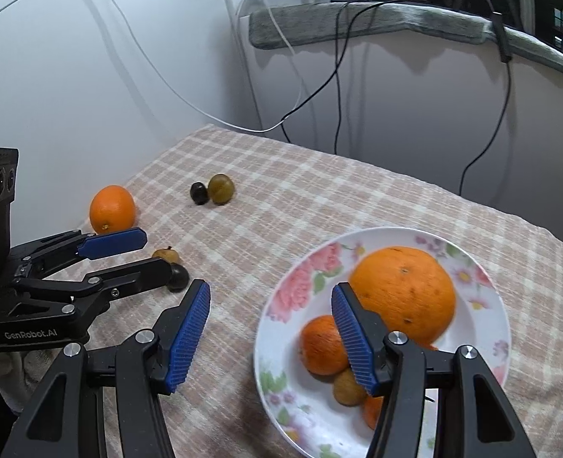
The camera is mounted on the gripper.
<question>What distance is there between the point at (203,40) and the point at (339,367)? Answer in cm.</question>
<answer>~54.7 cm.</answer>
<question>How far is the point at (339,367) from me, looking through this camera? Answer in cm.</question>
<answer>~13.6 cm.</answer>
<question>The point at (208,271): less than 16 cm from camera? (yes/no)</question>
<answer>No.</answer>
